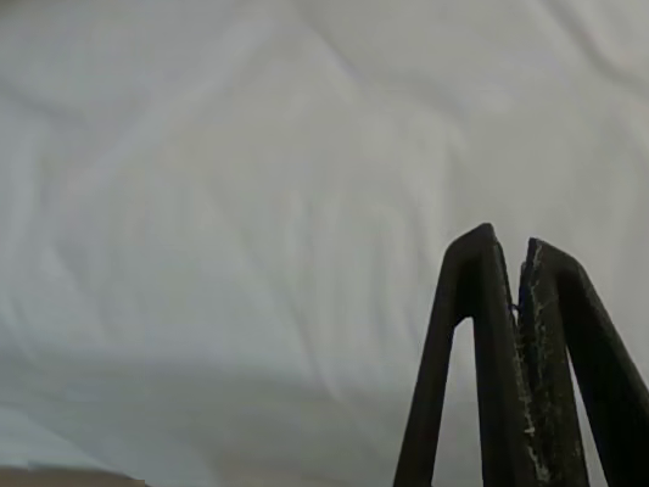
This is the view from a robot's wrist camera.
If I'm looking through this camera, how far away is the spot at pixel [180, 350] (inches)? 18in
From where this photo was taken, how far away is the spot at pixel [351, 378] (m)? 0.40m
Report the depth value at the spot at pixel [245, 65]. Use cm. 50cm
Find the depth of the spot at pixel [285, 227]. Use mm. 430mm
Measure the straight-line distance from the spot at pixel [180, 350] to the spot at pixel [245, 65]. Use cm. 18cm
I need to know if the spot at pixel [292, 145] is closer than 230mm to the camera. No
